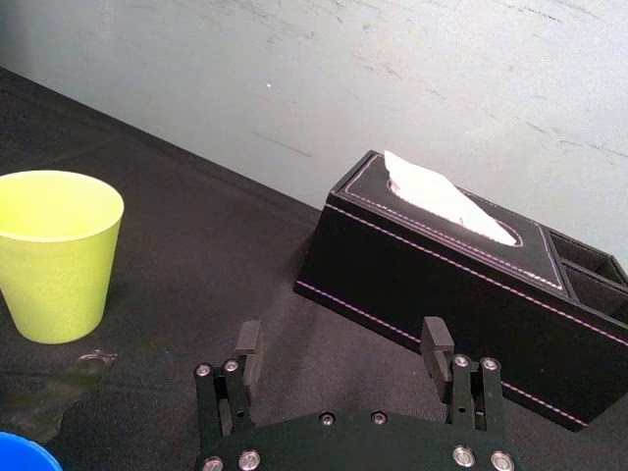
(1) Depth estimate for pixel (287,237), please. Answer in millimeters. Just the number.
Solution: 377
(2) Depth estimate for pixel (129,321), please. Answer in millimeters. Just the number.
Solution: 243
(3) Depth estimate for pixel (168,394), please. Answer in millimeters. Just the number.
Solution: 213
